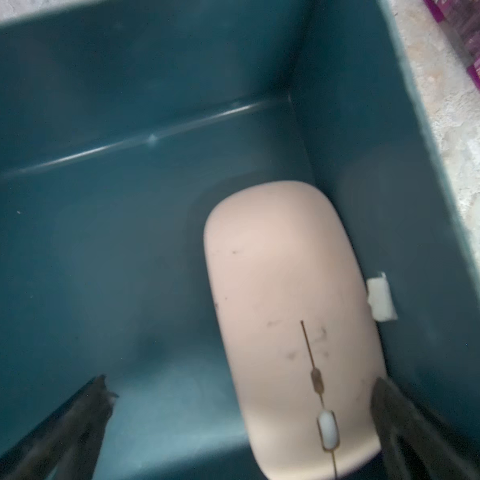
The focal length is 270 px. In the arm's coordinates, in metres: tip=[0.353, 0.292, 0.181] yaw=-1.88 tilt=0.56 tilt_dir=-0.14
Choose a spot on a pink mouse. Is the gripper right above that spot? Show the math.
Pink mouse: at (291, 325)
Spot straight below the gripper: (249, 386)
Error right in the picture ≈ 0.015 m
Error up in the picture ≈ 0.022 m
Picture right, in the arm's axes = (cos(yaw), sin(yaw)) = (cos(-1.88), sin(-1.88)) = (-0.304, -0.953)
Picture up, in the arm's axes = (-sin(yaw), cos(yaw)) = (0.953, -0.304)
Move = error right × picture right + error up × picture up = 0.015 × (-0.304, -0.953) + 0.022 × (0.953, -0.304) = (0.016, -0.021) m
Target = tip + move = (0.353, 0.292) + (0.016, -0.021) = (0.369, 0.271) m
Distance to move = √(0.016² + (-0.021)²) = 0.026 m
Lined up (within 0.02 m)? 0.026 ≥ 0.02, so no
